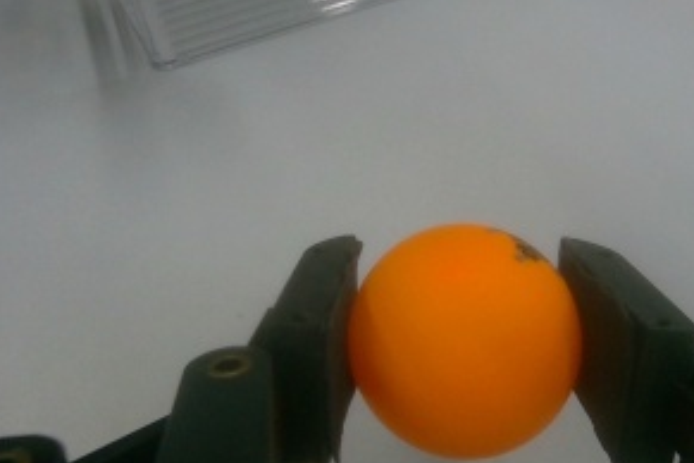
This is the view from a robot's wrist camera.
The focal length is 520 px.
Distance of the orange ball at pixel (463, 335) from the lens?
7.3cm.

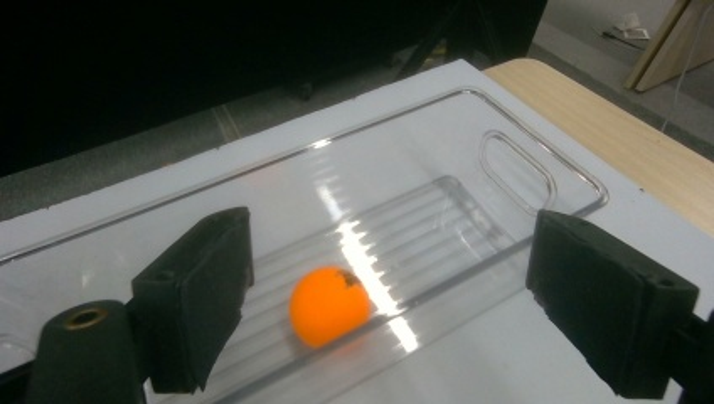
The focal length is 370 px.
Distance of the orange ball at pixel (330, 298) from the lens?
17.2cm.

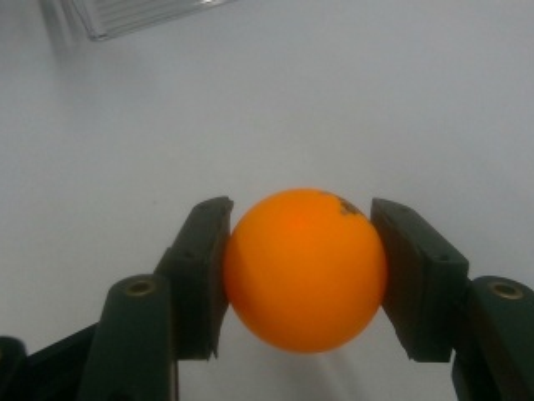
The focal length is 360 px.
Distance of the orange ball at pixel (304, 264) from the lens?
7.4cm.

